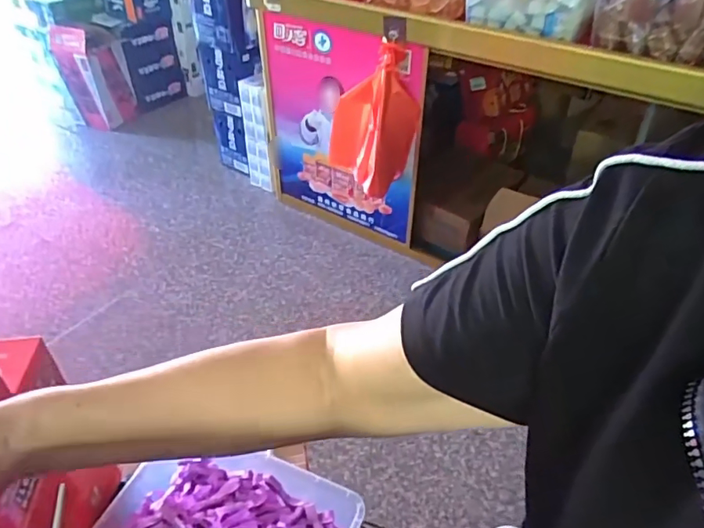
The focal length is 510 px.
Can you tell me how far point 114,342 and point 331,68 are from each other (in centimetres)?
101.4

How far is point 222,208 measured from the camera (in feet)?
6.598

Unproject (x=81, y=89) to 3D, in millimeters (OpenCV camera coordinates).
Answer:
(-1285, -827, 2460)

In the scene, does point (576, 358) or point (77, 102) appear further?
point (77, 102)

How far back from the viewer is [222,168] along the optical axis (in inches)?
86.11

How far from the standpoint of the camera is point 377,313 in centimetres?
157.7

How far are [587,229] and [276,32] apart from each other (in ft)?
5.188

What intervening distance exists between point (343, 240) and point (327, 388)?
147.4cm

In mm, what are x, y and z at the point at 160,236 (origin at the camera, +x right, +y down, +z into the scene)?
(-686, -99, 1852)

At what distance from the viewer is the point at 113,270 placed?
1690 millimetres

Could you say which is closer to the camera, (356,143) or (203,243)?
(356,143)

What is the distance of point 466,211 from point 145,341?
1133 mm

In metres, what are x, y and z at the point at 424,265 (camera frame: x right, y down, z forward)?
(0.245, 0.007, 1.720)

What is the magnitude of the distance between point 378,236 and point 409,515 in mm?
944

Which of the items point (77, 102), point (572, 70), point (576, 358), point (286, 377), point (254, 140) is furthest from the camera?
point (77, 102)

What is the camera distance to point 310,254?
176.7cm

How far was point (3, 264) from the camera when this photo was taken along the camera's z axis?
1708 mm

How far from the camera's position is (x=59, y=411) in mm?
333

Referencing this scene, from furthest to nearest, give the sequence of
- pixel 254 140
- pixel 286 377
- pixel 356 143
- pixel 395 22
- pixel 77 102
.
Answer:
1. pixel 77 102
2. pixel 254 140
3. pixel 356 143
4. pixel 395 22
5. pixel 286 377

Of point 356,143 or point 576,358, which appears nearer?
point 576,358

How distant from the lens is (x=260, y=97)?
1.862 metres

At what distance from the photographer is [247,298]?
160.6 cm

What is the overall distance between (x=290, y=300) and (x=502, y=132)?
1166mm
